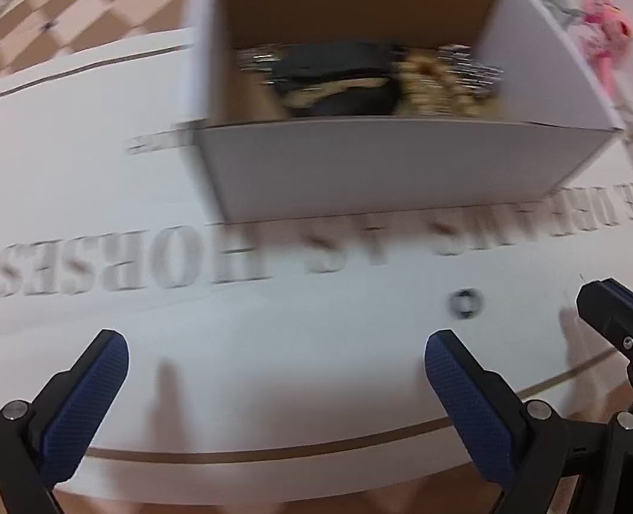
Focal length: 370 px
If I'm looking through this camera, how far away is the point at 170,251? The camera is 155 mm from the point at 170,251.
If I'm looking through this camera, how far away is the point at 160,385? The camera is 137 mm from the point at 160,385.
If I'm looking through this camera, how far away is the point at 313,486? The camera is 131 mm from the point at 313,486.
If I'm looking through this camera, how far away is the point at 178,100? The camera is 180 mm from the point at 178,100.
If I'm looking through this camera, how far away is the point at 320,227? The camera is 165 mm from the point at 320,227.
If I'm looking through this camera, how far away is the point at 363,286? The camera is 159 mm from the point at 363,286.
